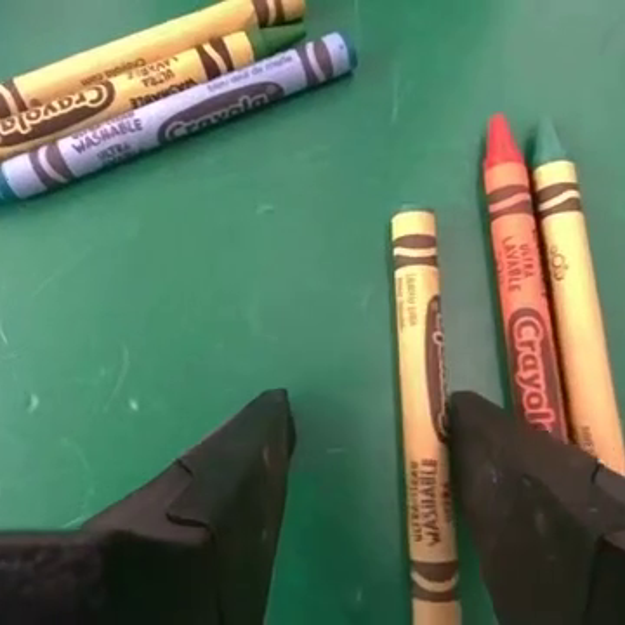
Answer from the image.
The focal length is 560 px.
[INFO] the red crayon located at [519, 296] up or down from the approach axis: up
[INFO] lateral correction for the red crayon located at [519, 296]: right
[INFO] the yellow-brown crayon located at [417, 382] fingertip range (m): 0.011
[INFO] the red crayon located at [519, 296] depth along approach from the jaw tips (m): 0.008
